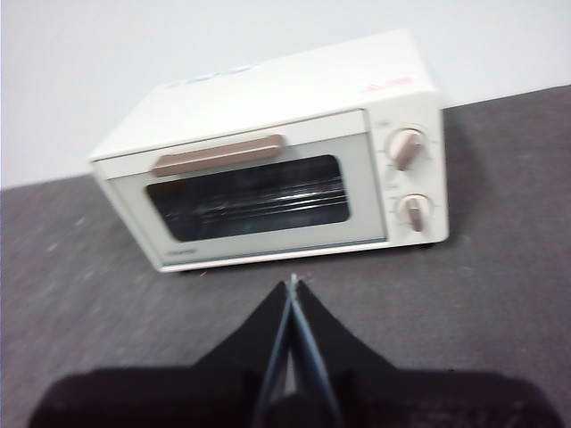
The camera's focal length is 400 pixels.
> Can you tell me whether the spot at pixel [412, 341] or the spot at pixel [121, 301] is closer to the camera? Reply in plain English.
The spot at pixel [412, 341] is closer.
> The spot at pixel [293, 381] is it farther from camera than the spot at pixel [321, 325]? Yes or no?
yes
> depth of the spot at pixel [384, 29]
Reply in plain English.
It's about 26.6 inches away.
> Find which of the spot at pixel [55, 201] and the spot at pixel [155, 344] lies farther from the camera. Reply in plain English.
The spot at pixel [55, 201] is the farther one.
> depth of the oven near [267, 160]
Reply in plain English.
Looks like 16.2 inches.
